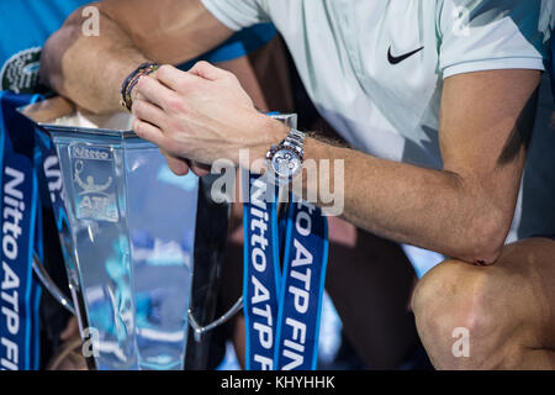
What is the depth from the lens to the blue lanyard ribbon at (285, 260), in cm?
282.5
